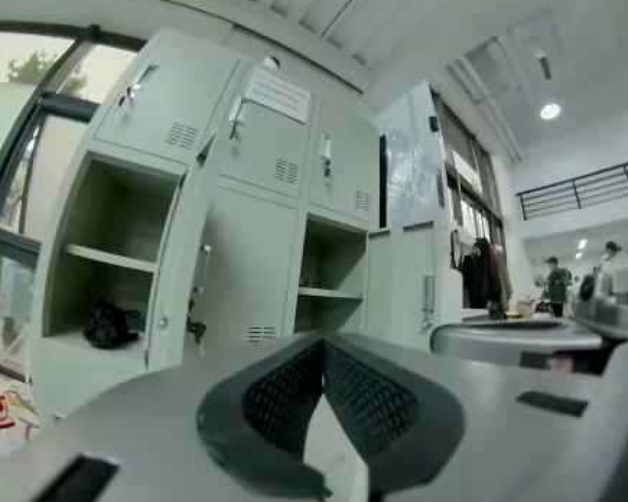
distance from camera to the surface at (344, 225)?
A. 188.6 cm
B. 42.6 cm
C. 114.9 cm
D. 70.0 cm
D
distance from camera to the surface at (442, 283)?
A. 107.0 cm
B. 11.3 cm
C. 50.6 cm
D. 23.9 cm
C
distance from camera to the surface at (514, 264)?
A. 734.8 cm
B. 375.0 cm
B
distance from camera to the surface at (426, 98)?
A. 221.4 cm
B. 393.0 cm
A
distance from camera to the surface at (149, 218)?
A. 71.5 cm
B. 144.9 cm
A
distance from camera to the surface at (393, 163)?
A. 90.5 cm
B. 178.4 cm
A
